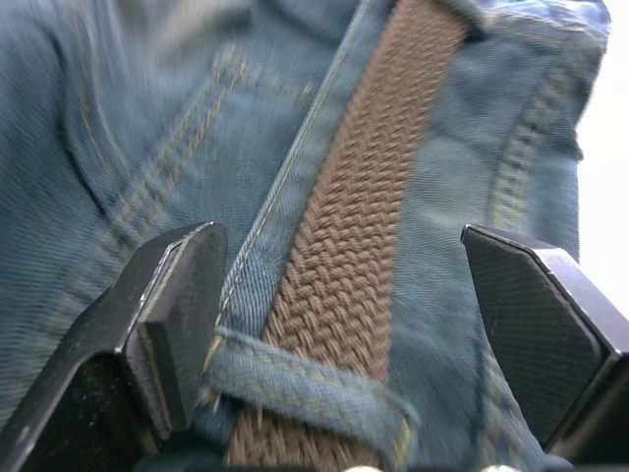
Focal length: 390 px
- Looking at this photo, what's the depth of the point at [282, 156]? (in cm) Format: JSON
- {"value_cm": 14.2}
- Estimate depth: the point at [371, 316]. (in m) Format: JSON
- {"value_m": 0.114}
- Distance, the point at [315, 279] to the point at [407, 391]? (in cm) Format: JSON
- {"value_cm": 4.1}
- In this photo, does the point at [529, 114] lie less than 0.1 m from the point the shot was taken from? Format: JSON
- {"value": false}
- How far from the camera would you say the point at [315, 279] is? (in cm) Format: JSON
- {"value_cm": 11.7}
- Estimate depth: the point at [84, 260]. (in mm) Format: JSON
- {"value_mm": 104}
